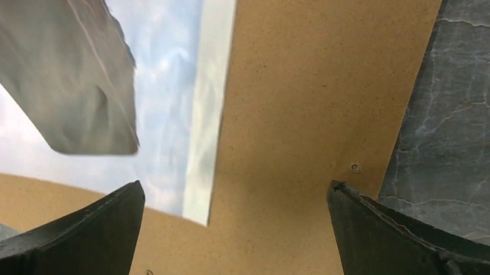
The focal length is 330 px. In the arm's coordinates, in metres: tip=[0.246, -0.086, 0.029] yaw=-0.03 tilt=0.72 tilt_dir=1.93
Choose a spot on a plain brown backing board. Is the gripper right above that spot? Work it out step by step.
Plain brown backing board: pixel (333, 27)
Going straight down, the gripper lands at: (248, 176)
Error right in the picture ≈ 0.038 m
Error up in the picture ≈ 0.070 m
Picture right, in the arm's axes = (cos(yaw), sin(yaw)) = (cos(-0.03), sin(-0.03)) = (1.000, -0.030)
Picture up, in the arm's axes = (-sin(yaw), cos(yaw)) = (0.030, 1.000)
Move = error right * picture right + error up * picture up = 0.038 * (1.000, -0.030) + 0.070 * (0.030, 1.000) = (0.040, 0.069) m
Goal = tip + move = (0.246, -0.086) + (0.040, 0.069) = (0.286, -0.017) m
Length of the move = sqrt(0.040^2 + 0.069^2) = 0.080 m
Lined up (within 0.02 m)? 0.080 >= 0.02, so no
